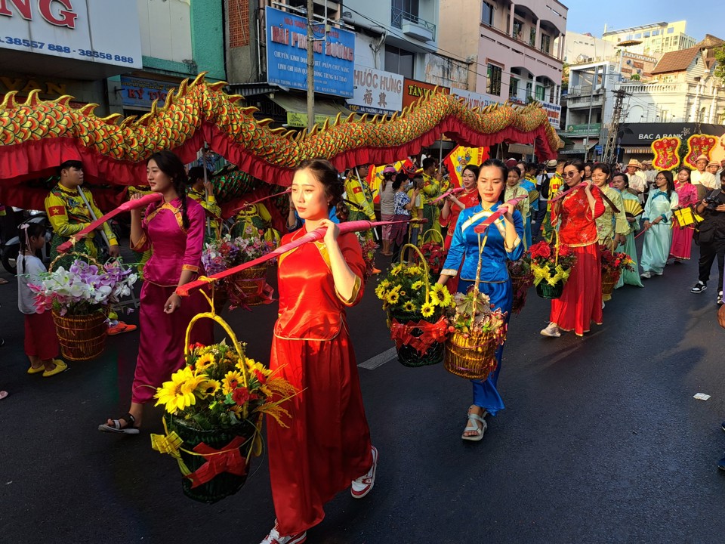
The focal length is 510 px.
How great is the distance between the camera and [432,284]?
3.45 metres

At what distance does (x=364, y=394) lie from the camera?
13.7 ft

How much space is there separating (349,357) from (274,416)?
56cm

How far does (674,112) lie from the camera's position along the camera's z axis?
37812mm

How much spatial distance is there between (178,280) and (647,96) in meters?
44.1

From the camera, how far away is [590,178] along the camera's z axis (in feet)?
21.2

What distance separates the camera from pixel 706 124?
35406 mm

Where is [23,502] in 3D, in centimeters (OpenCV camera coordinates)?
(-188, 128, 285)

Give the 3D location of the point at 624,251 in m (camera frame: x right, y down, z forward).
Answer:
(4.01, -0.32, 7.86)

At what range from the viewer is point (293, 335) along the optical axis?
2346mm

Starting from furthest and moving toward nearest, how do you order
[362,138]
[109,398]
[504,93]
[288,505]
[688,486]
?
[504,93], [362,138], [109,398], [688,486], [288,505]

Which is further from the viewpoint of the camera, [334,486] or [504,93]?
[504,93]

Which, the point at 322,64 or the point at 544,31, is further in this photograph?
the point at 544,31

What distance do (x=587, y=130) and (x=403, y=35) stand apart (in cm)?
2307

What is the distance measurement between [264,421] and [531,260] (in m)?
2.86

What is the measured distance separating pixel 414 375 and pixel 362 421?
1.91 m

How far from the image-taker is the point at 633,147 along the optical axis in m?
38.1

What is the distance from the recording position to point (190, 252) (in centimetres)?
317

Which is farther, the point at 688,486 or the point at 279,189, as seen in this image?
the point at 279,189

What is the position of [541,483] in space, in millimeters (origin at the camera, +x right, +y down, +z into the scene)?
(1050, 1246, 3021)

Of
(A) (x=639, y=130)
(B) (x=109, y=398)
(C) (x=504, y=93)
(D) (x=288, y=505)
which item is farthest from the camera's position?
(A) (x=639, y=130)

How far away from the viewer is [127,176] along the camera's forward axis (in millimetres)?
4449

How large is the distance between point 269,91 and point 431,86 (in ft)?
28.9
